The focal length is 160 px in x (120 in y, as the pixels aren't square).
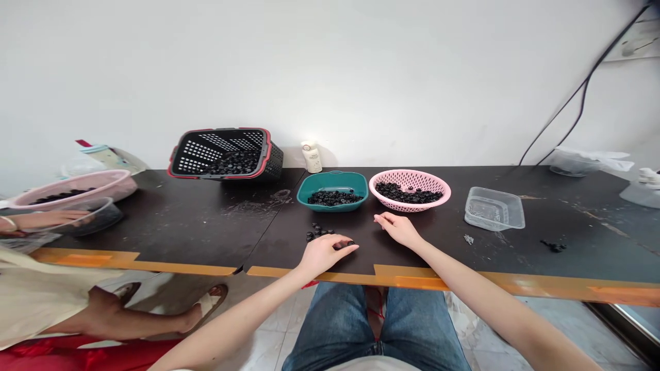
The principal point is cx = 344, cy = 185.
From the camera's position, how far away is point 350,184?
59.3cm

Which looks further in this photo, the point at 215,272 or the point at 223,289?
the point at 223,289

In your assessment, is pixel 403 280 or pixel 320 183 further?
pixel 320 183

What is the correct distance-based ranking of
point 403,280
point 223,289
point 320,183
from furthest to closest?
point 223,289 → point 320,183 → point 403,280

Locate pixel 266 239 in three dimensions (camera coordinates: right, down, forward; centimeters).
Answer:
(-20.7, 19.1, 43.5)

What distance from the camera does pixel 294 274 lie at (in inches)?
12.20

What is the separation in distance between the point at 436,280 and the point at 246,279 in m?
1.19

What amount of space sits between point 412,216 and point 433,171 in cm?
38.8

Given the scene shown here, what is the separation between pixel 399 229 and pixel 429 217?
16.4cm

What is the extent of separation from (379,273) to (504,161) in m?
0.80

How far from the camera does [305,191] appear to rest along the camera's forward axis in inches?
20.84

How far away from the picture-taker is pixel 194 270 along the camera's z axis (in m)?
0.38

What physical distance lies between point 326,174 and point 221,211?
1.293ft

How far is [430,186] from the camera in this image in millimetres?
544

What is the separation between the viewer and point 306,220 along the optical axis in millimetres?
490

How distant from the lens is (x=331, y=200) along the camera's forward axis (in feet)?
1.72

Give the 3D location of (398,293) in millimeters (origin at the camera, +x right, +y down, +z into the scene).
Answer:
(153, 405, 462)

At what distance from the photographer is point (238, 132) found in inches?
23.24

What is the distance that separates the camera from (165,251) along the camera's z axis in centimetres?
42.6

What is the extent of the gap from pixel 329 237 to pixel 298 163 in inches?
20.78

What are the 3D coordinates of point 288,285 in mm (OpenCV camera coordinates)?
(-100, 237, 291)

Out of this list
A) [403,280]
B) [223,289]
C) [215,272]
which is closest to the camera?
[403,280]
